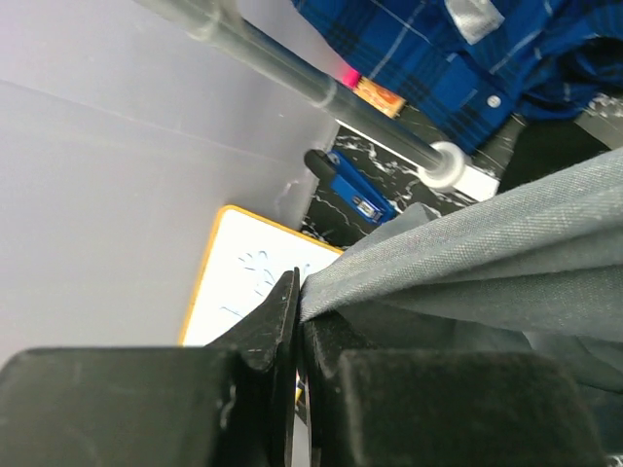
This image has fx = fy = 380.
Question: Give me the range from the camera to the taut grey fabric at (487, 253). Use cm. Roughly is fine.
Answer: 9 cm.

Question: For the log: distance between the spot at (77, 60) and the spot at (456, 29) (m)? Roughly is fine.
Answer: 0.40 m.

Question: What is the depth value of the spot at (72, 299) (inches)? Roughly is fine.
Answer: 19 in.

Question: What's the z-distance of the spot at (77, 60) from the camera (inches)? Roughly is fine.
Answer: 15 in.

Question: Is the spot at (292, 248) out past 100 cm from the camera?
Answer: Nope.

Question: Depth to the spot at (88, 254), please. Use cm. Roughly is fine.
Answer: 46 cm.

